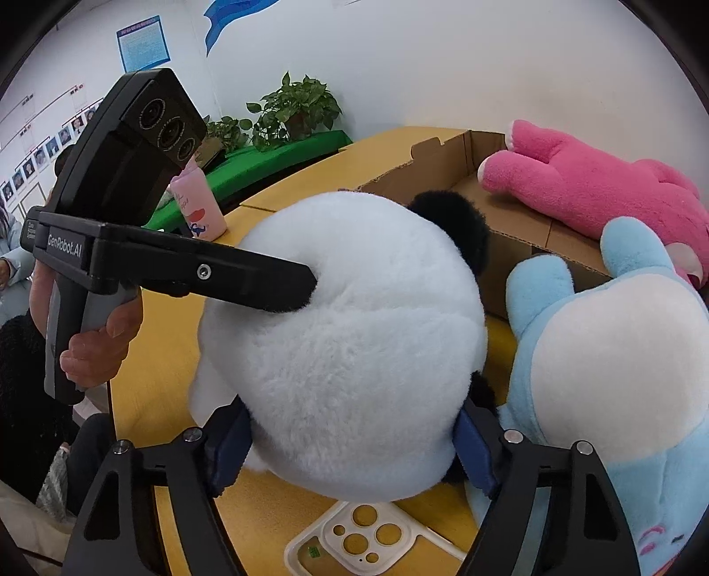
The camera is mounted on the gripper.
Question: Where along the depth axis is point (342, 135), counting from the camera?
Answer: The depth is 111.1 cm.

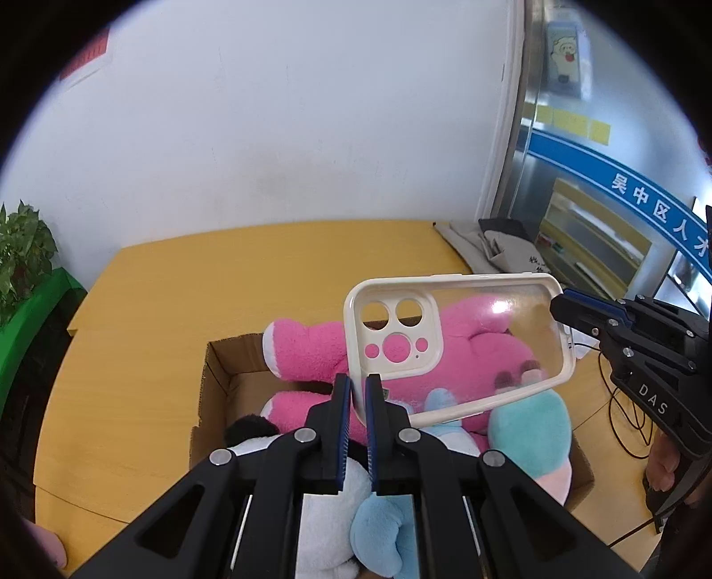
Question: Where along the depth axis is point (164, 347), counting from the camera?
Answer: The depth is 39.4 cm.

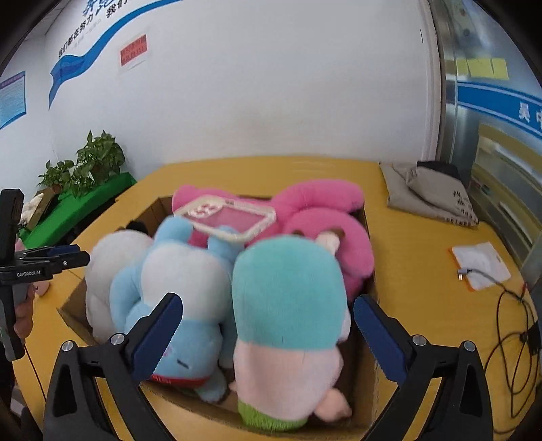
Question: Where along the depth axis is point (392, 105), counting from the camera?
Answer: The depth is 58.5 cm.

